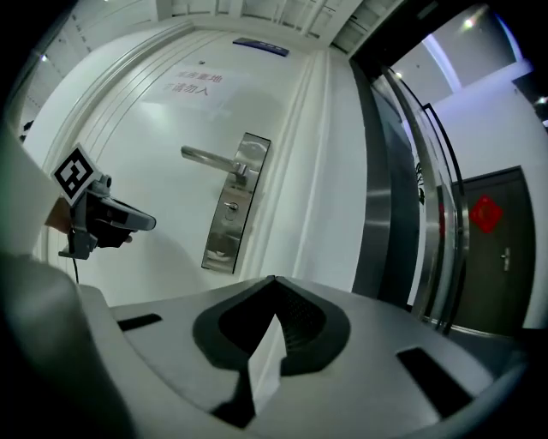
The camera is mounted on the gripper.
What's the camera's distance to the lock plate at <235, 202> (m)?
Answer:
Somewhere near 0.266 metres.
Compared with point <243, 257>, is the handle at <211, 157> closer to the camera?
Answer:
yes
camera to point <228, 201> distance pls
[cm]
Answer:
Approximately 26.3 centimetres.
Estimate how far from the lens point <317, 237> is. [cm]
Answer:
28.7 centimetres or so.
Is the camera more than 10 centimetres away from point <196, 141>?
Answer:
yes
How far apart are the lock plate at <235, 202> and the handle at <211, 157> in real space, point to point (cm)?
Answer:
They're about 10.2 centimetres apart.
